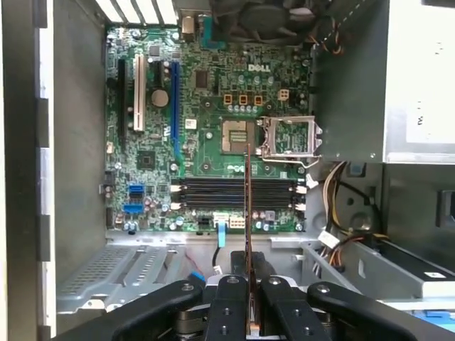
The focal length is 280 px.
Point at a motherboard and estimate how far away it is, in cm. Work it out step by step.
Pixel: (190, 97)
Edges: (206, 232), (208, 17)
Apparent span = √((208 − 206)² + (232 − 17)²) = 215 px
True span ≈ 24.7 cm
Distance from the camera = focal length × true span / apparent span = 280 × 24.7 / 215 = 32.2 cm
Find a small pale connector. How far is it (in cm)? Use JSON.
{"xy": [283, 94], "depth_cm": 33.4}
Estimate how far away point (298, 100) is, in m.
0.344
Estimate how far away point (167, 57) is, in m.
0.334
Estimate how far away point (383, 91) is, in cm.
21.1
